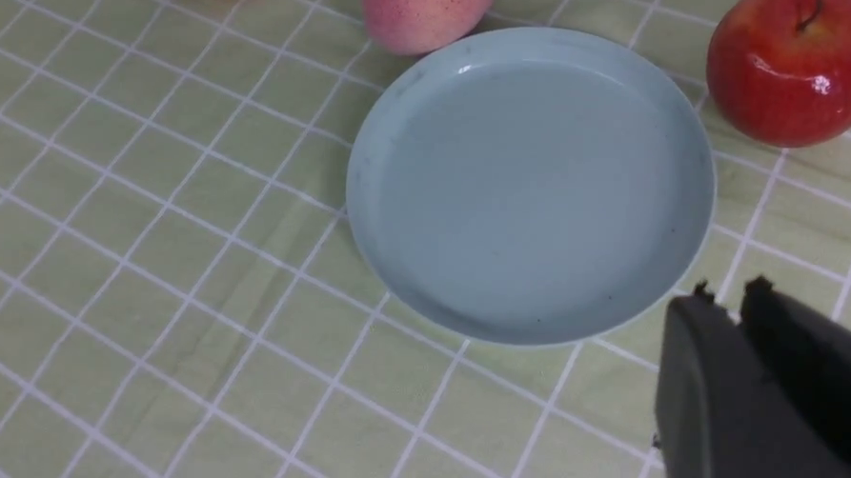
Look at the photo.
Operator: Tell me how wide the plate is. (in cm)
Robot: 18.8 cm
